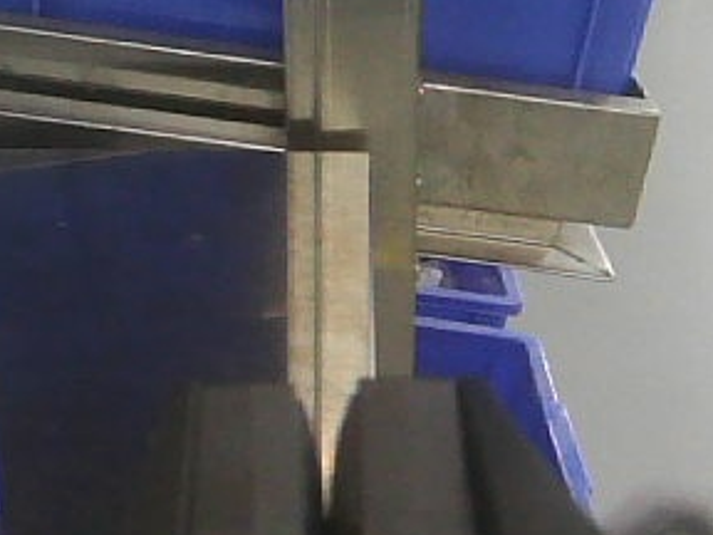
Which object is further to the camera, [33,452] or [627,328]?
[627,328]

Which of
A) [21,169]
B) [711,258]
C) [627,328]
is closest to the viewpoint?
[21,169]

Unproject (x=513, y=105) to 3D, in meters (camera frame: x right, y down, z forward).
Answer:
(0.079, -0.082, 0.610)

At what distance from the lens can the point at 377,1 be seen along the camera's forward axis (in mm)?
540

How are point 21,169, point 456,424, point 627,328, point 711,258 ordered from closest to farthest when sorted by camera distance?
point 456,424 < point 21,169 < point 627,328 < point 711,258

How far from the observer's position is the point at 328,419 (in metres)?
0.394

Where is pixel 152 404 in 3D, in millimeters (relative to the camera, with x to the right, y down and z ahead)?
(-64, 42, 385)

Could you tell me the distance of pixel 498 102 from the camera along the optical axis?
24.03 inches

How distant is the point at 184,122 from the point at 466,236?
0.176m

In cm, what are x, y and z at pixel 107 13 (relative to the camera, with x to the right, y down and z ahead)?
(-12.9, -13.1, 61.9)

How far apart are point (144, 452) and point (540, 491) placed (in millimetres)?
277

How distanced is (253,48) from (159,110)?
0.188 ft

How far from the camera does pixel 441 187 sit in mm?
637

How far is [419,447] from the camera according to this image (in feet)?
0.347

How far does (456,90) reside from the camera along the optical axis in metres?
0.608

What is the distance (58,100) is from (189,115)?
65mm

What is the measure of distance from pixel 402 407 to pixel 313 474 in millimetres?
12

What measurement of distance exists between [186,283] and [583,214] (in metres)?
0.261

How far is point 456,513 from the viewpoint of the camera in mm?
98

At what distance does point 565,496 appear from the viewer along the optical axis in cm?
10.1

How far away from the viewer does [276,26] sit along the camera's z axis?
0.618 metres

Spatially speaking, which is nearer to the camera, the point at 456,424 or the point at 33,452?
the point at 456,424

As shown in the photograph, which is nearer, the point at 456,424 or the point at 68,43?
the point at 456,424
